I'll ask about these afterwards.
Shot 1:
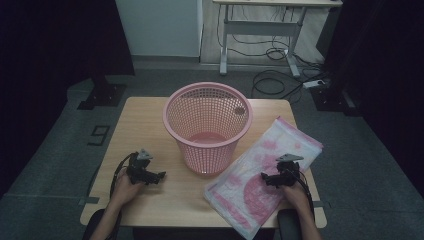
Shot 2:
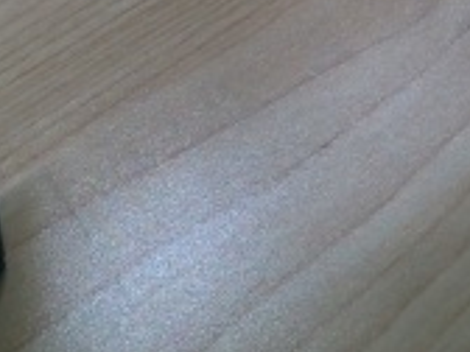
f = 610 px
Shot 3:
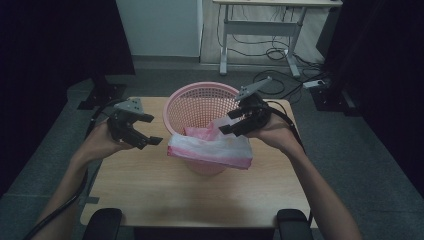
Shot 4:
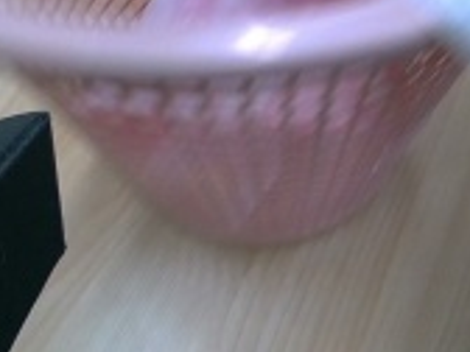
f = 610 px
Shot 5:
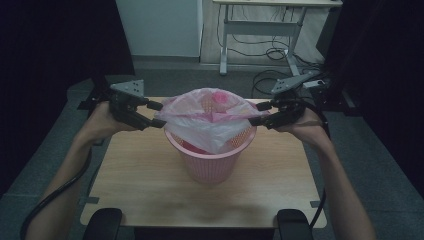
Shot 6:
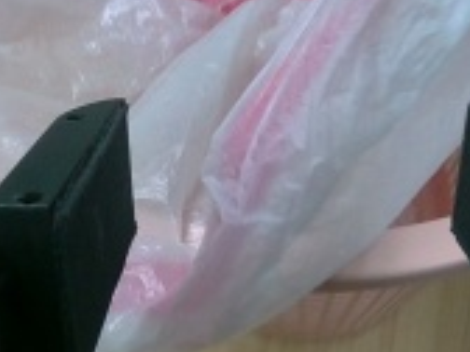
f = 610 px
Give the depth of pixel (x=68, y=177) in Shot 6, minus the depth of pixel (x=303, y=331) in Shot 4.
-265 millimetres
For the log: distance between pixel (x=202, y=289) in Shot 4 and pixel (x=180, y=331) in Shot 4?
27 millimetres
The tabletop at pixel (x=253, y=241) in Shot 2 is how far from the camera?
100 millimetres
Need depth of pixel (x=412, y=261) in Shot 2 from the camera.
98 millimetres
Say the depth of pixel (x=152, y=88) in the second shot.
111 millimetres
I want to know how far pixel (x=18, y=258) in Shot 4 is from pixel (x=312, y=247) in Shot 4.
286 millimetres
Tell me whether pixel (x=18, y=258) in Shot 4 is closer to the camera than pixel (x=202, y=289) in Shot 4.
yes
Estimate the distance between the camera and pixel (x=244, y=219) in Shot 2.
101 millimetres
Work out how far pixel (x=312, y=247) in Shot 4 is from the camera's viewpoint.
366 millimetres
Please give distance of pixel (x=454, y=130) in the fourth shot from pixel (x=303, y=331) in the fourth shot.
163 millimetres
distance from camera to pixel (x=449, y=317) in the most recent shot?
380 millimetres
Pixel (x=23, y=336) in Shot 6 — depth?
81 millimetres
